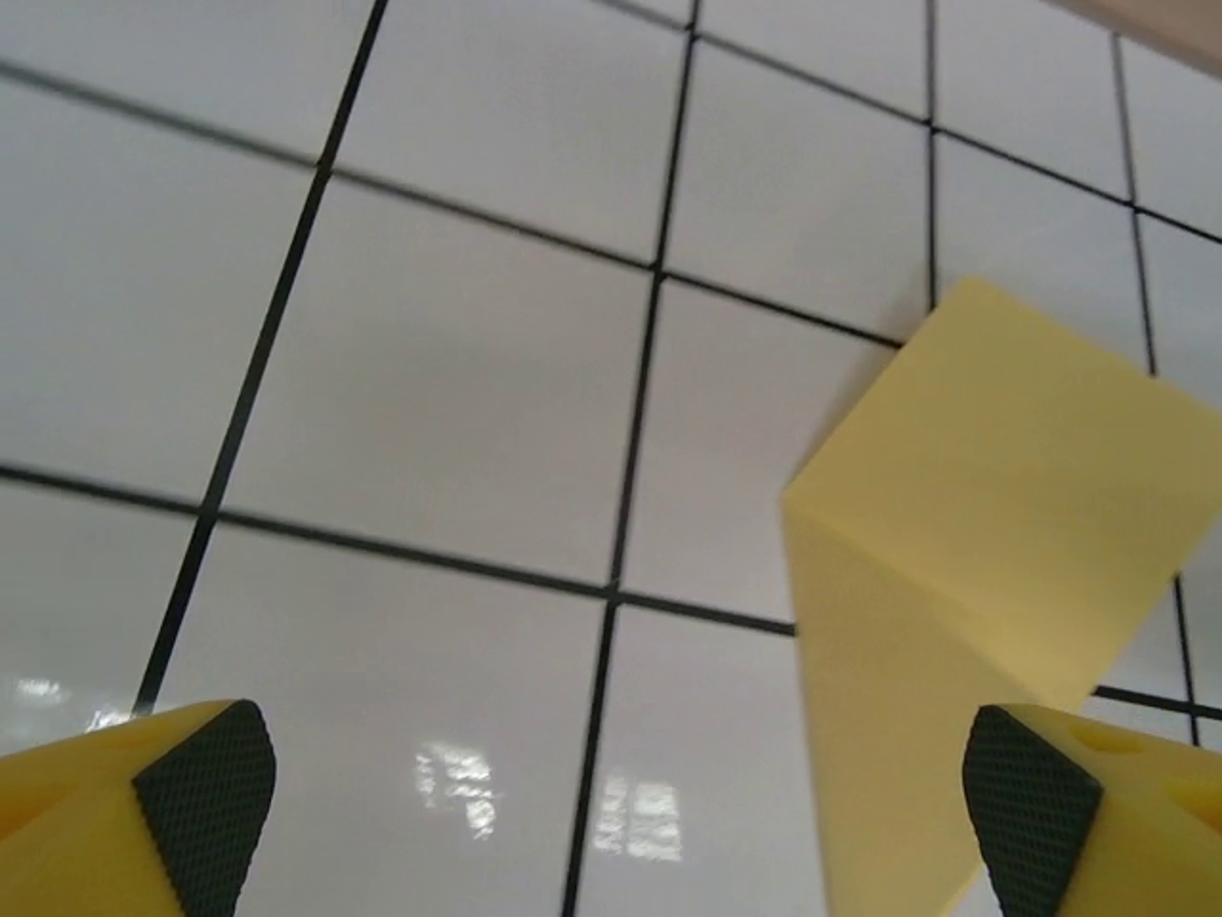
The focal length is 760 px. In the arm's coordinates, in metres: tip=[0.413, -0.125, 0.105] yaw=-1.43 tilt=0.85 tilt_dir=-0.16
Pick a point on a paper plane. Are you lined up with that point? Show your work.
Paper plane: pixel (991, 554)
Going straight down, the gripper lands at: (486, 733)
Offset right in the picture ~ 0.146 m
Offset up in the picture ~ 0.050 m
Picture right, in the arm's axes = (cos(yaw), sin(yaw)) = (cos(-1.43), sin(-1.43)) = (0.140, -0.990)
Picture up, in the arm's axes = (-sin(yaw), cos(yaw)) = (0.990, 0.140)
Move = offset right * picture right + offset up * picture up = 0.146 * (0.140, -0.990) + 0.050 * (0.990, 0.140) = (0.070, -0.138) m
Goal = tip + move = (0.413, -0.125) + (0.070, -0.138) = (0.483, -0.263) m
Distance to move = sqrt(0.070**2 + (-0.138)**2) = 0.155 m
Lined up (within 0.02 m)? 0.155 >= 0.02, so no
